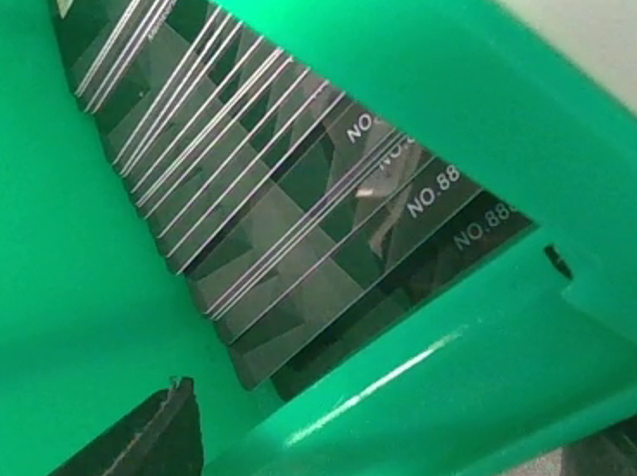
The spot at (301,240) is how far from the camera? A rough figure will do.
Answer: Approximately 0.13 m.
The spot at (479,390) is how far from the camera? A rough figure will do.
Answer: Approximately 0.07 m.
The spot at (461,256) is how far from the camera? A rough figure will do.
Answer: Approximately 0.11 m.
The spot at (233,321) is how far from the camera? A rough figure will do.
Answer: Approximately 0.14 m.
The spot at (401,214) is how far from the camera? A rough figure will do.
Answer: Approximately 0.11 m.
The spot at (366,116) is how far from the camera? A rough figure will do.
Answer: Approximately 0.11 m.
